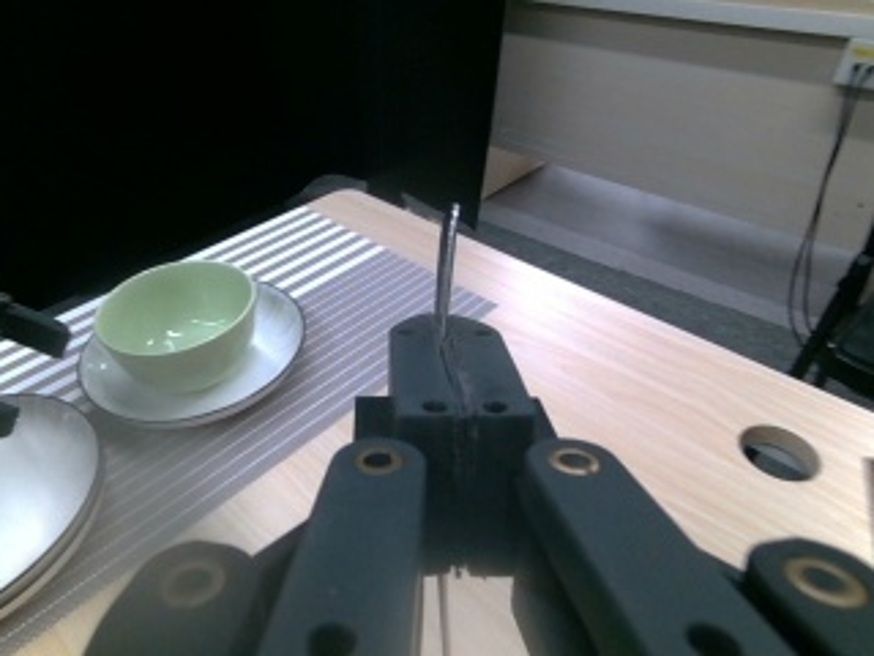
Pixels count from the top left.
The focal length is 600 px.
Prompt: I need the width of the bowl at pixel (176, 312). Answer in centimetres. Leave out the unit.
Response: 11.8

